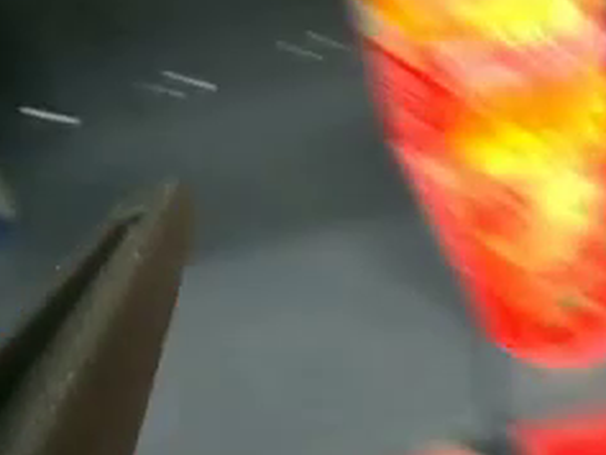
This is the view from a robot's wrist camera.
So how far away from us is the red-and-yellow can @ (505, 83) in this picture?
(a) 25.8 centimetres
(b) 54.1 centimetres
(c) 237.1 centimetres
(d) 113.2 centimetres
a
how far is the spot at pixel (402, 264) from the red-and-yellow can @ (505, 83) in real life
(a) 17.8 centimetres
(b) 9.1 centimetres
a
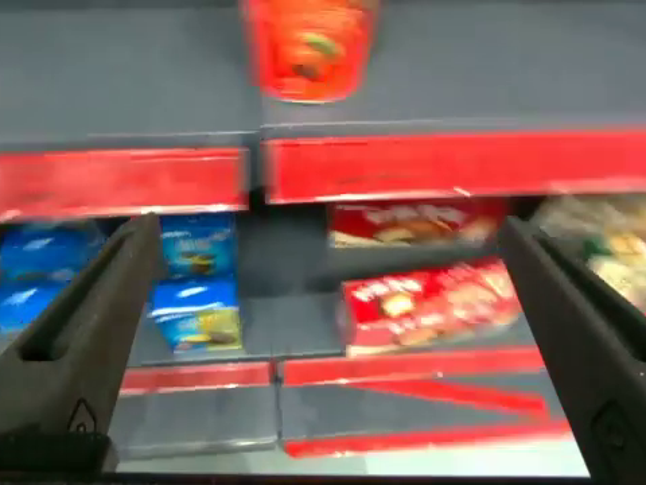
So how far away from us is the spot at pixel (20, 146) in this picture?
(a) 41.4 centimetres
(b) 8.8 centimetres
(c) 24.7 centimetres
(d) 14.7 centimetres
c
how far is the spot at pixel (486, 130) from the spot at pixel (55, 205) in real life
(a) 16.8 centimetres
(b) 43.2 centimetres
(c) 10.4 centimetres
(d) 26.9 centimetres
d
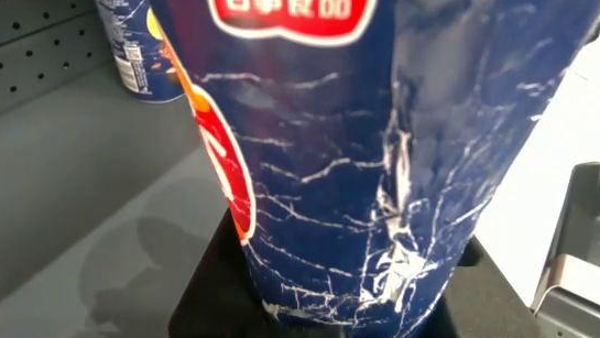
So how far away from us is the can @ (134, 48) in this picture?
(a) 18.4 centimetres
(b) 30.2 centimetres
b
how far is the can @ (134, 48) from the spot at pixel (381, 209) in real life
(a) 14.9 centimetres
(b) 63.8 centimetres
(c) 7.2 centimetres
(d) 30.9 centimetres
d
